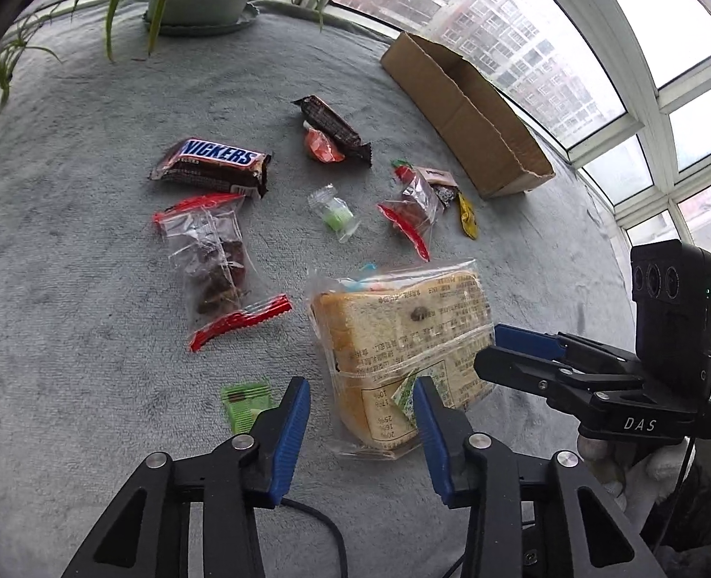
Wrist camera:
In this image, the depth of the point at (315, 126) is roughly 206 mm.
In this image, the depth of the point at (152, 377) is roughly 116 mm.
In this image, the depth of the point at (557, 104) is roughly 551 mm.
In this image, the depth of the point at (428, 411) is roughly 91 mm.
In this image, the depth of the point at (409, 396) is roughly 136 mm.
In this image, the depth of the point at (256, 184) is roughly 164 mm.
